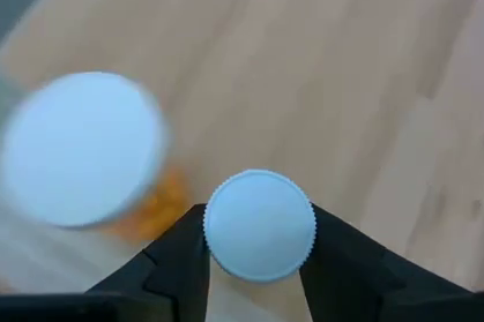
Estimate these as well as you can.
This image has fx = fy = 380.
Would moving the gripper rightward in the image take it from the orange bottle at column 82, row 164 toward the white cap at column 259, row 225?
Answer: Yes.
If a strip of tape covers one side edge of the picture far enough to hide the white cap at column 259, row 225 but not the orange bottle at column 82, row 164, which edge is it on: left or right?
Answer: Right.
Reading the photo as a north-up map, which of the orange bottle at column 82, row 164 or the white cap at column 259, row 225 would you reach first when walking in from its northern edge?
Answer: The orange bottle.
